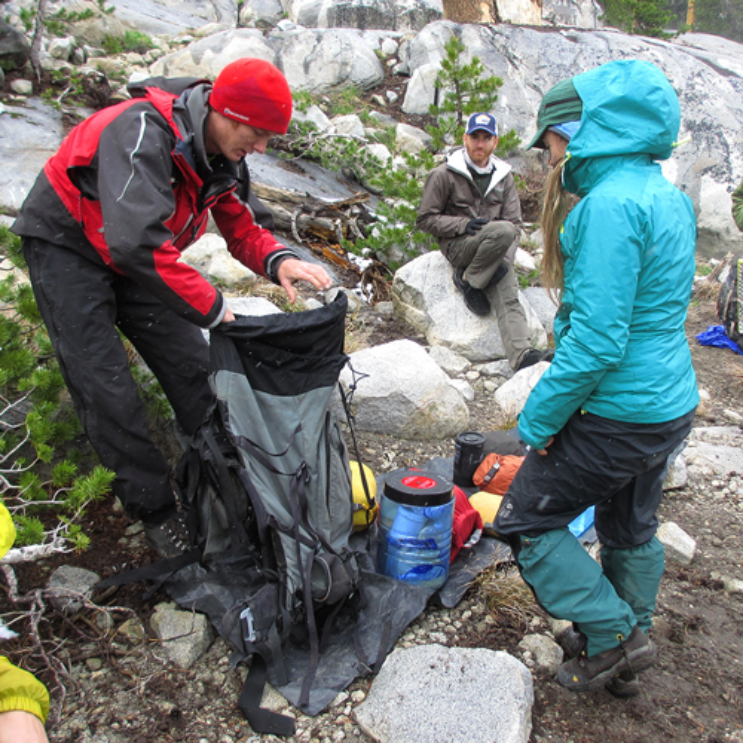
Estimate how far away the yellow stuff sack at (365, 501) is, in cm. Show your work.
Endpoints: (355, 460), (359, 531)
Real size ≈ 37.2 cm
Apparent size = sqrt((359 - 355)^2 + (531 - 460)^2) = 71 px
Focal length ≈ 610 px
Depth = focal length * real size / apparent size = 610 * 37.2 / 71 = 319.6 cm
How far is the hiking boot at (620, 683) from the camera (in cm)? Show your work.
Endpoints: (605, 686), (640, 686)
Real size ≈ 13.8 cm
Apparent size = 640 - 605 = 35 px
Depth = focal length * real size / apparent size = 610 * 13.8 / 35 = 240.5 cm
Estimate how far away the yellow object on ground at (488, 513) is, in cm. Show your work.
Endpoints: (486, 491), (486, 534)
Real size ≈ 24.9 cm
Apparent size = 534 - 491 = 43 px
Depth = focal length * real size / apparent size = 610 * 24.9 / 43 = 353.2 cm
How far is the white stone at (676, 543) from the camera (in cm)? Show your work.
Endpoints: (657, 529), (692, 560)
Real size ≈ 25.8 cm
Apparent size = sqrt((692 - 657)^2 + (560 - 529)^2) = 47 px
Depth = focal length * real size / apparent size = 610 * 25.8 / 47 = 334.9 cm
